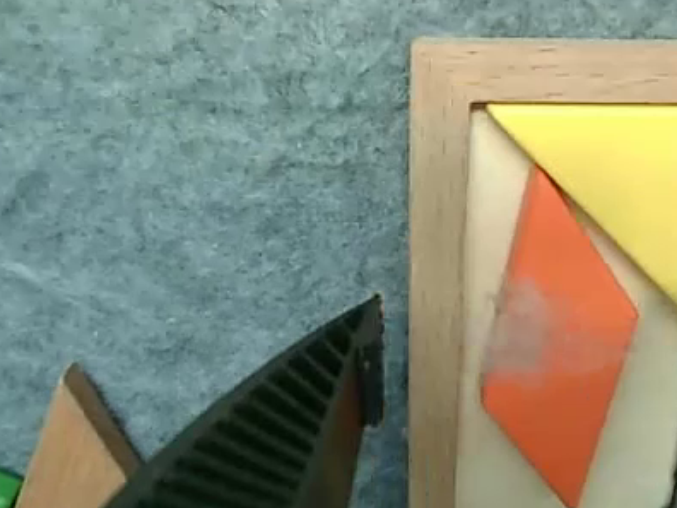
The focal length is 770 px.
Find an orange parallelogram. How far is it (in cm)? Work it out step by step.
Pixel: (561, 329)
Edge pixels: (495, 324), (624, 357)
Size in pixels = √((624 − 495)² + (357 − 324)²) = 133 px
Actual size ≈ 2.5 cm
Depth = focal length × actual size ÷ size in pixels = 770 × 2.5 ÷ 133 = 14.5 cm
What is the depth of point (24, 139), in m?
0.14
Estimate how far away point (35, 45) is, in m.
0.14
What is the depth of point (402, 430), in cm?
16.6
